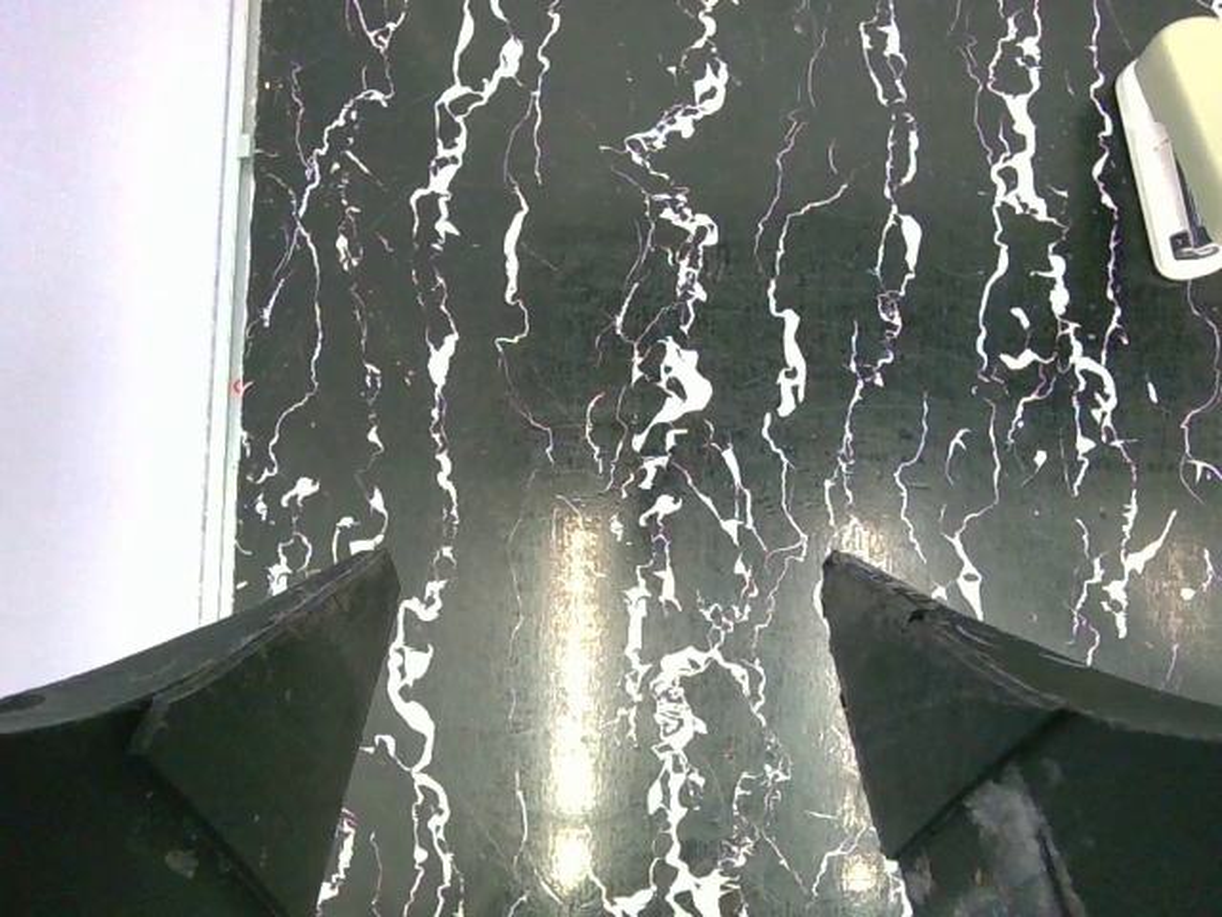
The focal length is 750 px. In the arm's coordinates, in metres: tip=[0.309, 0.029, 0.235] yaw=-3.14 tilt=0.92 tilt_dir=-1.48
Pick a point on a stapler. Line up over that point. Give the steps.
Stapler: pixel (1169, 94)
Where the gripper would land: (657, 528)
Offset right in the picture ≈ 0.220 m
Offset up in the picture ≈ 0.192 m
Picture right, in the arm's axes = (cos(yaw), sin(yaw)) = (cos(-3.14), sin(-3.14)) = (-1.000, -0.002)
Picture up, in the arm's axes = (-sin(yaw), cos(yaw)) = (0.002, -1.000)
Move = offset right * picture right + offset up * picture up = 0.220 * (-1.000, -0.002) + 0.192 * (0.002, -1.000) = (-0.220, -0.192) m
Target = tip + move = (0.309, 0.029) + (-0.220, -0.192) = (0.089, -0.163) m
Length of the move = sqrt((-0.220)^2 + (-0.192)^2) = 0.292 m
Lined up to begin with (within 0.02 m)? 0.292 >= 0.02, so no
